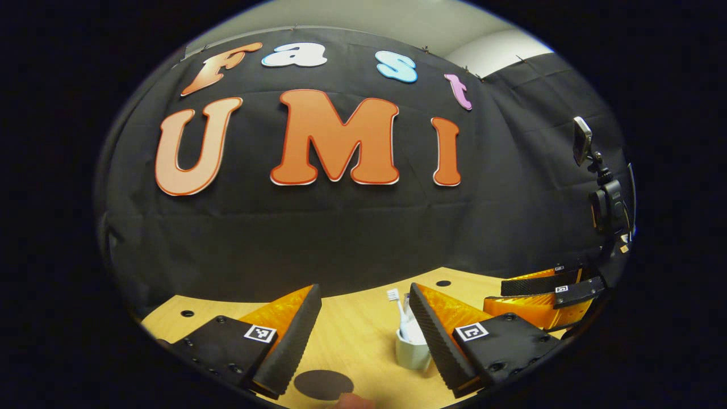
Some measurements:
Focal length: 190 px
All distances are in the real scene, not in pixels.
Question: Any idea how far pixel (x=417, y=248) is from pixel (x=246, y=162)?
Answer: 65.5 centimeters

Question: Pixel (x=246, y=162) and pixel (x=433, y=249): which is further from the camera?
Answer: pixel (x=433, y=249)

Question: If I drew a straight line from pixel (x=289, y=274) to pixel (x=413, y=81), how long would it be?
Answer: 95.4 centimeters

Question: What is the true 3D distance from pixel (x=452, y=325) to pixel (x=433, y=249)?
Answer: 67.3 centimeters

Question: How far into the scene is pixel (x=452, y=325), counting from the camera?
Answer: 7.0 centimeters

Question: Compare pixel (x=417, y=248) with pixel (x=469, y=110): which one is closer to the camera?
Answer: pixel (x=417, y=248)

